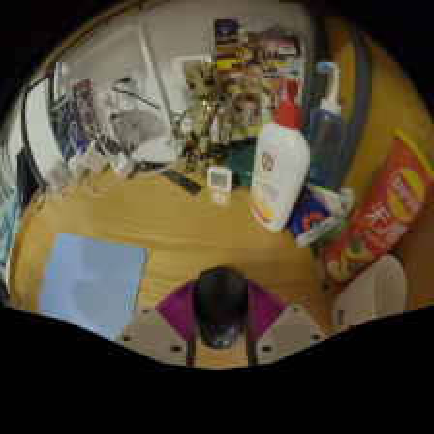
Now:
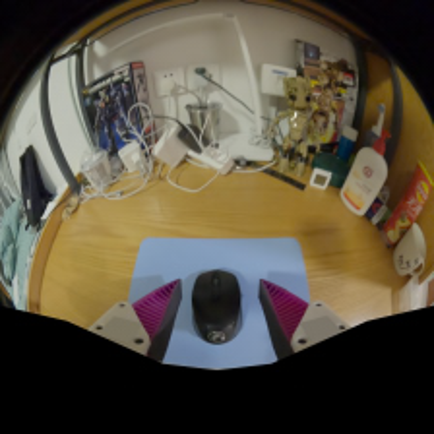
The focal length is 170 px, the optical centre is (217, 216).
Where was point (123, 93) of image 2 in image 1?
[70, 112]
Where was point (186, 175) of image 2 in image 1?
[103, 179]
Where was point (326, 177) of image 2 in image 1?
[225, 176]
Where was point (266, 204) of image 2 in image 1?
[141, 209]
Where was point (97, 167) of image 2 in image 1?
[53, 173]
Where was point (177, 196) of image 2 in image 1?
[87, 199]
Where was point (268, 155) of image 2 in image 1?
[174, 156]
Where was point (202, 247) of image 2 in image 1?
[80, 243]
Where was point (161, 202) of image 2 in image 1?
[77, 204]
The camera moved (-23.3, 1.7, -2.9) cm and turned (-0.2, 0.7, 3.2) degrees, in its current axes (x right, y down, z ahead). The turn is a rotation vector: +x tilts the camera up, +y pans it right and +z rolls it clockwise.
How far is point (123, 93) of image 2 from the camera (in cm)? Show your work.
In image 1: (70, 112)
Lens distortion: too large to triangulate
Depth by eye ≈ 29.4 cm
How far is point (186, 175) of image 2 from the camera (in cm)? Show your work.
In image 1: (103, 179)
Lens distortion: too large to triangulate
Depth by eye ≈ 38.2 cm
